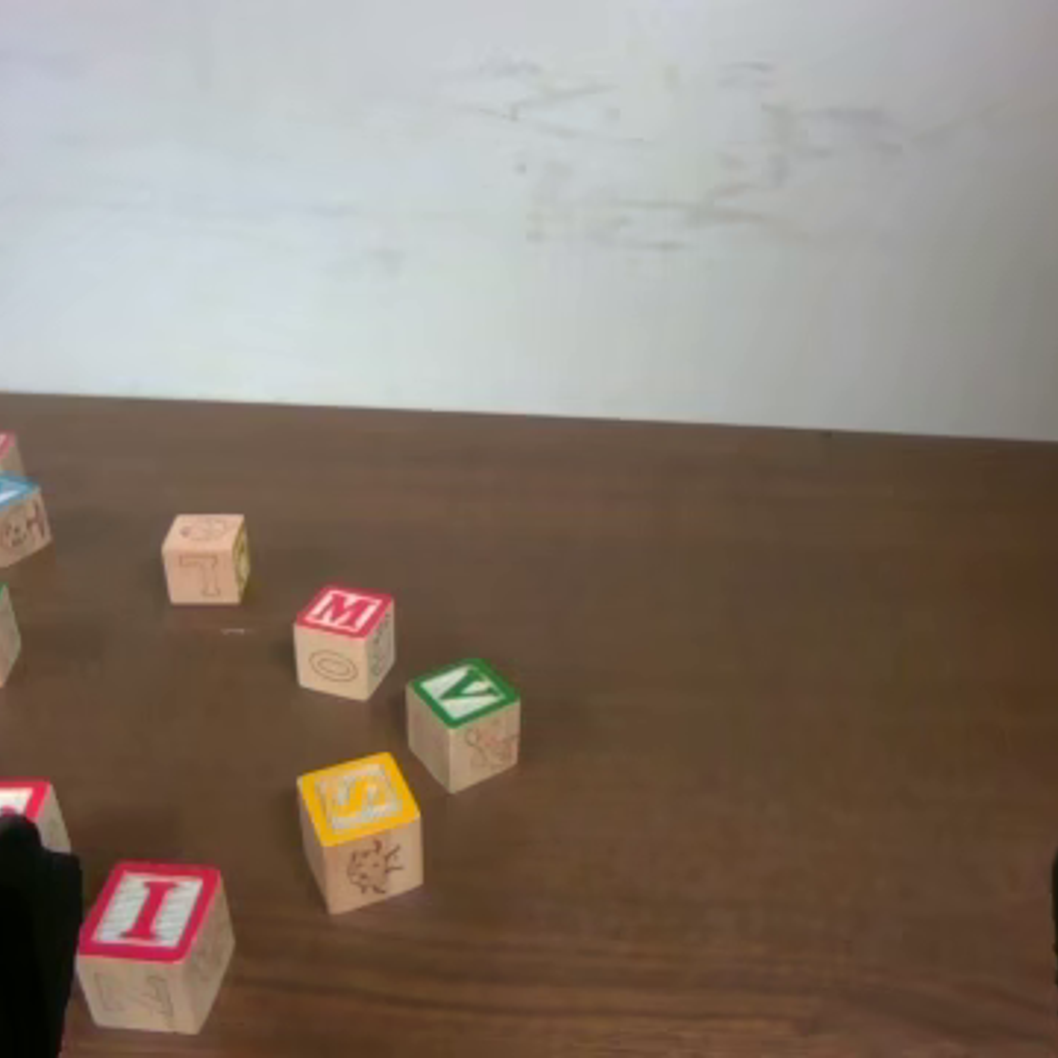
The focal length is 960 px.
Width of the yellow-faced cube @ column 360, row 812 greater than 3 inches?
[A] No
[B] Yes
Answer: [A] No
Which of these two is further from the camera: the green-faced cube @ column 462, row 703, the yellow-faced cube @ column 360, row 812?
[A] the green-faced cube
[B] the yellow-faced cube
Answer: [A] the green-faced cube
